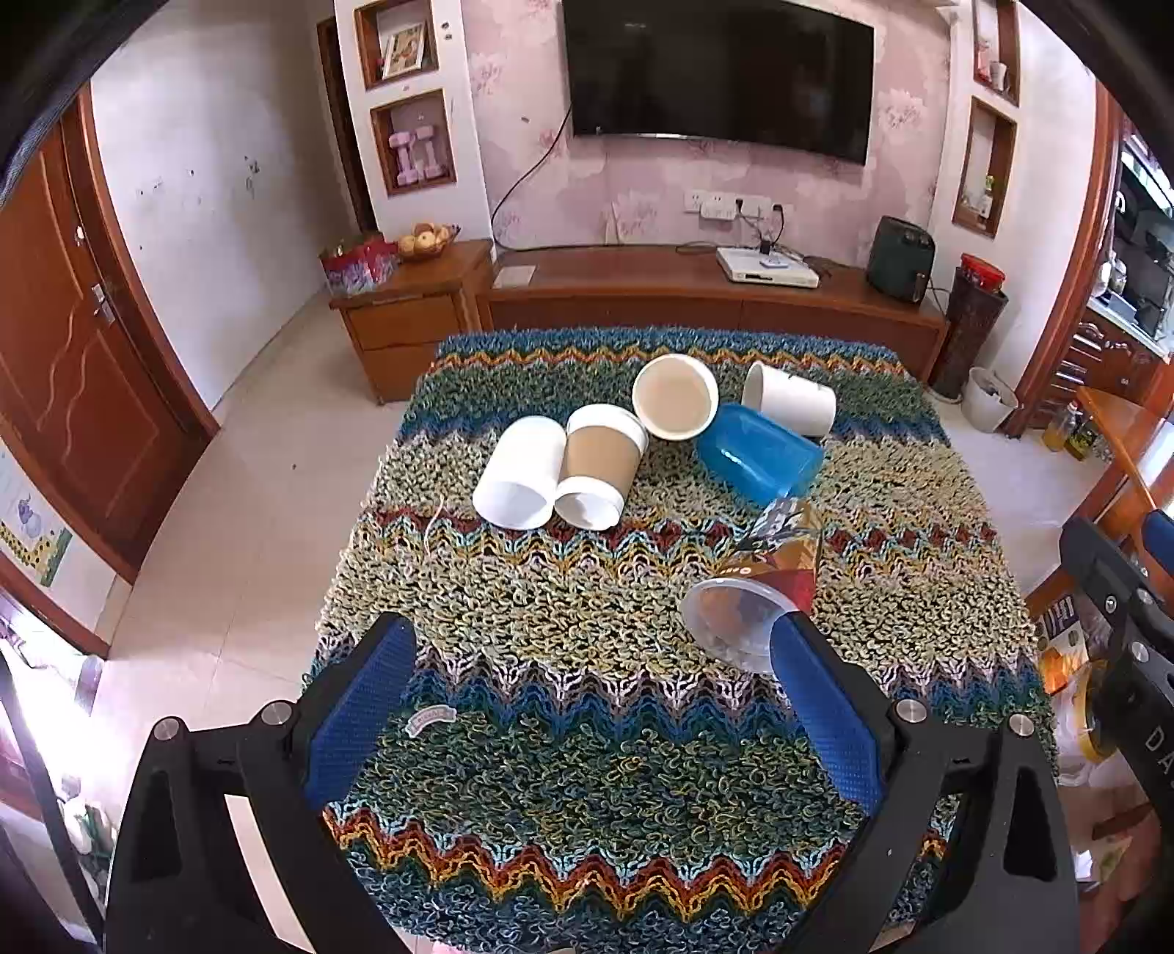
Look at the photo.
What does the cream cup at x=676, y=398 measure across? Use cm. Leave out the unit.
7.3
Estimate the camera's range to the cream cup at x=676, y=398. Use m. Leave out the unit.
0.369
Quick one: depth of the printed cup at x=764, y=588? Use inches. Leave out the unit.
9.5
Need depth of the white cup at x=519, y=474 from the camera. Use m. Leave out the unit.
0.345
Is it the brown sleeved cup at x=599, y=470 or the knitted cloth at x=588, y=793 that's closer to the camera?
knitted cloth
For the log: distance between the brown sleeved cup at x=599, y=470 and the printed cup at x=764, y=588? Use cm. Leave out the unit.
15.2
